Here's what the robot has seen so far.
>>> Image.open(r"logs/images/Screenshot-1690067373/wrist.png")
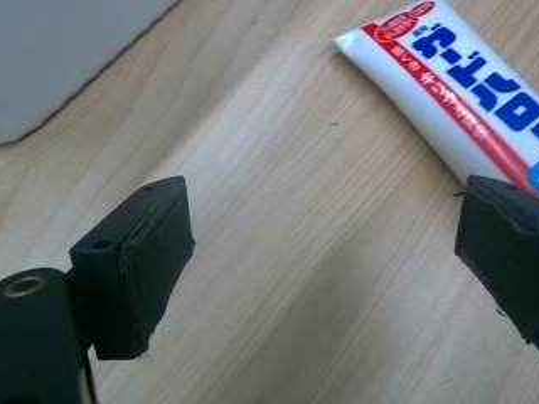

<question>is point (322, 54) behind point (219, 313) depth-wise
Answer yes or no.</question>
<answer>yes</answer>
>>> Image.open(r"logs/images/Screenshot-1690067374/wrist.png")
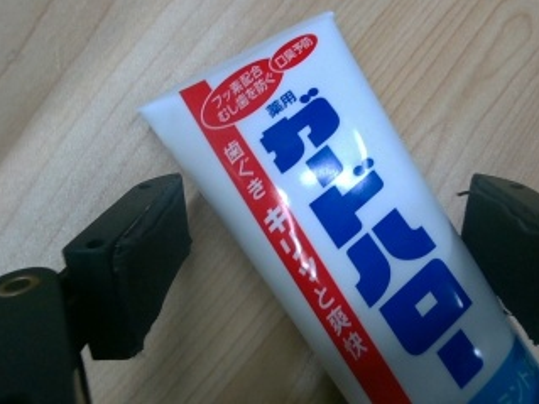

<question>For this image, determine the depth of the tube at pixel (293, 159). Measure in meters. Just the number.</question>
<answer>0.08</answer>
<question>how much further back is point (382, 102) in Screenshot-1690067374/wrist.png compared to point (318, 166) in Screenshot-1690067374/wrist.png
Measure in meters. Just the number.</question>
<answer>0.03</answer>
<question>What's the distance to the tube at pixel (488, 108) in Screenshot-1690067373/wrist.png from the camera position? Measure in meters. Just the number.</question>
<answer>0.13</answer>
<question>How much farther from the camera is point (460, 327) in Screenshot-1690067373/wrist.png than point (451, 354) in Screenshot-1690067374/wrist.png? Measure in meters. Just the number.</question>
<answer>0.06</answer>
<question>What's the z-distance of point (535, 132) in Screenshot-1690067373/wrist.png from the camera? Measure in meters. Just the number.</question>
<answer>0.12</answer>
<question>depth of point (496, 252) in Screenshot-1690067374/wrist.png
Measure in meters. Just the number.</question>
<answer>0.08</answer>
